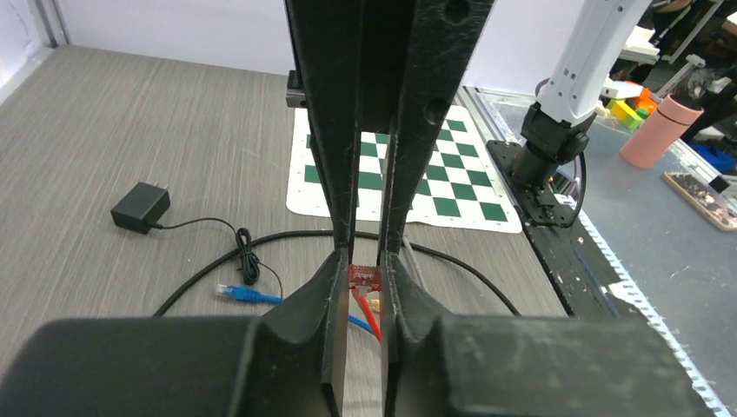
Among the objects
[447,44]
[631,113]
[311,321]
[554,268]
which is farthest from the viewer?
[631,113]

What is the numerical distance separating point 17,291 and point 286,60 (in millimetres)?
545

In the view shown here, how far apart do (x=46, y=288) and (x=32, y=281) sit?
16mm

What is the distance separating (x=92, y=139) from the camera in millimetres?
480

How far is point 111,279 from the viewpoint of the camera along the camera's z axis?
35.9 cm

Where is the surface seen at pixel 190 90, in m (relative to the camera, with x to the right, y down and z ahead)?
(-0.286, -0.190, 0.600)

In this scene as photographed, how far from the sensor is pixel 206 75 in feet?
2.107

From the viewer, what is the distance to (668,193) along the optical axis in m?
0.711

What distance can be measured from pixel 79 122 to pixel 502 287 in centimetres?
59.0

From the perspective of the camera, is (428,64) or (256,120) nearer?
(428,64)

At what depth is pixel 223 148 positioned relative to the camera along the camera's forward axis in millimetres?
525

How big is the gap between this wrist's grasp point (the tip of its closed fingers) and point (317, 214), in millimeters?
334

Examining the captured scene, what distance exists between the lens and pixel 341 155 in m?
0.137

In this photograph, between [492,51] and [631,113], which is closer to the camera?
[492,51]

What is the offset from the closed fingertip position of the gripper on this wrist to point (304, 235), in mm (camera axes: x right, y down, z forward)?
(-73, 13, 300)

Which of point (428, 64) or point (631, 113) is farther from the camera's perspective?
point (631, 113)

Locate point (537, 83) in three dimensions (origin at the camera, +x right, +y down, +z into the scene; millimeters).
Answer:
(387, -287, 855)

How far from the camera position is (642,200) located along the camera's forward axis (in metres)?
0.671

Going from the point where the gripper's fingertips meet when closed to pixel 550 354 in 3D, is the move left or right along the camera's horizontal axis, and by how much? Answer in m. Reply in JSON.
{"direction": "right", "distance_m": 0.019}

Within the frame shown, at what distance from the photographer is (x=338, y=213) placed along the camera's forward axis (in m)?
0.147

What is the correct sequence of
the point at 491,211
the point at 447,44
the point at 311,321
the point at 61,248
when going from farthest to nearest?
the point at 491,211, the point at 61,248, the point at 447,44, the point at 311,321

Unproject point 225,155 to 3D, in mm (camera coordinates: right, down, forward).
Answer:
(-196, -74, 515)

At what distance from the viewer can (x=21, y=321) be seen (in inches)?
12.47

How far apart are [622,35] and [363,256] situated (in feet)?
1.246

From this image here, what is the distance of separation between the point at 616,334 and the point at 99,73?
0.736 m

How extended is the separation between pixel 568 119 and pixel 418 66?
1.500 feet

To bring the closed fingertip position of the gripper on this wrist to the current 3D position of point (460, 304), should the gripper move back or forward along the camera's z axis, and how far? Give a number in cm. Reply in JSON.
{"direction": "forward", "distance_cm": 28.1}
